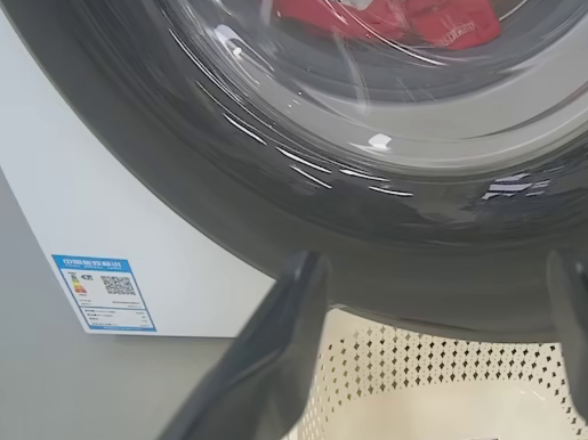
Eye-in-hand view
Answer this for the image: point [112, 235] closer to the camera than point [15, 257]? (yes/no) Yes
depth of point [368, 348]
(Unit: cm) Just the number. 53.7
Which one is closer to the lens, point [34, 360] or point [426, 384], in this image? point [426, 384]
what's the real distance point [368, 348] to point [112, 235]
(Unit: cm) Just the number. 24.9
